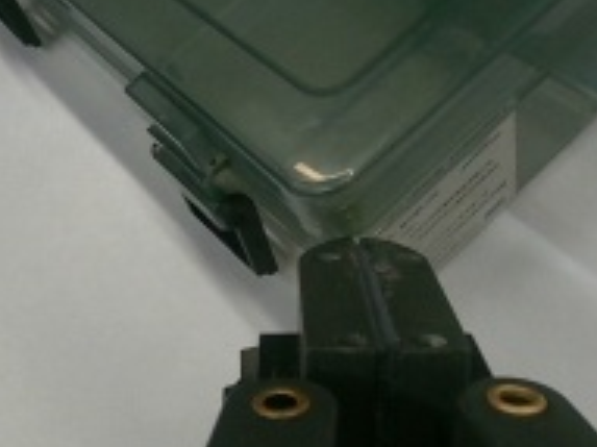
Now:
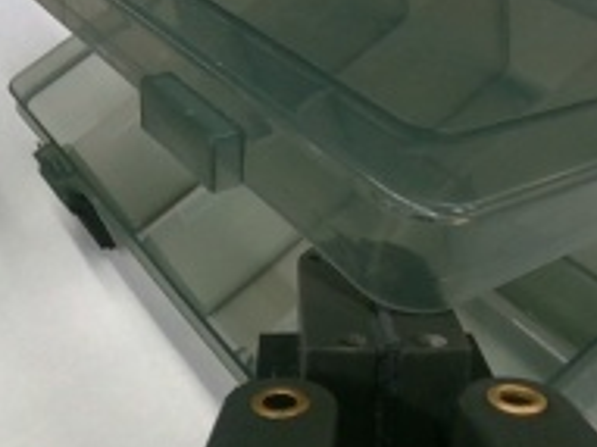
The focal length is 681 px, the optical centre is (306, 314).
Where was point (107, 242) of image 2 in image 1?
[31, 39]
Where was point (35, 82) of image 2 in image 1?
out of view
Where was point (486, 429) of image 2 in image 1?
on the gripper
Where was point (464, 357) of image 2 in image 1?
on the gripper
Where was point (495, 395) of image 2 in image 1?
on the gripper
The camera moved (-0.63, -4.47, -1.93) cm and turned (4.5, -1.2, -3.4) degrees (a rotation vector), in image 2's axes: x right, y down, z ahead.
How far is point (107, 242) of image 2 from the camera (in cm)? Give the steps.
Same point in image 1: (31, 39)
Lens distortion: small
Corrected for the turn = (31, 39) rotated by (-4.5, 1.2, 3.4) degrees = (70, 87)
Disparity in y = 87 − 242 = -155 px
Pixels from centre = 87 − 314 = -227 px
Depth = (focal length × move down − pixels from centre × move ahead) / disparity = (681 × (-4.47) − (-227) × (-1.93)) / (-155) = (-3044.07 − 438.11) / (-155) = -3482.18 / (-155) = 22.5 cm
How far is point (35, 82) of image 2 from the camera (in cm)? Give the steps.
Same point in image 1: out of view, so can't triangulate
Depth by eye ≈ 22.7 cm
